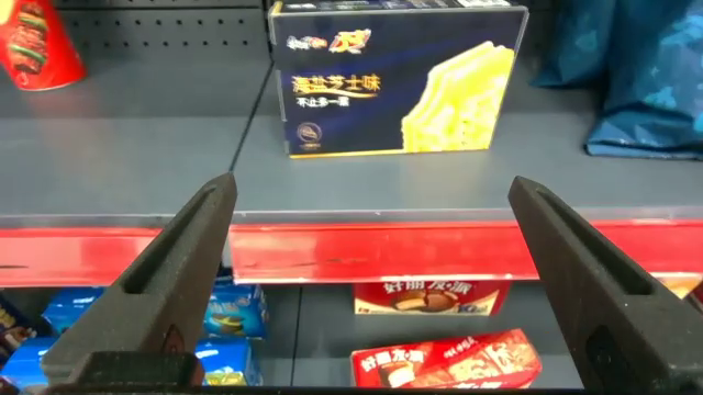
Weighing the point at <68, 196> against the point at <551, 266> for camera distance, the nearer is the point at <551, 266>.
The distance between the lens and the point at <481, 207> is 241 millimetres.
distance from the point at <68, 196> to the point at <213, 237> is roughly 219 millimetres
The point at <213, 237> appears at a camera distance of 100 millimetres.
